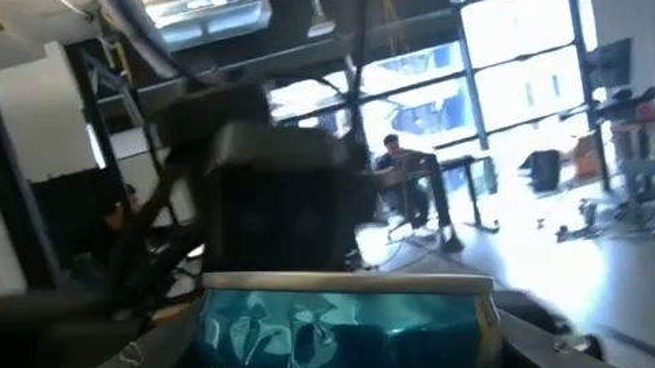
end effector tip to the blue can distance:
43 mm
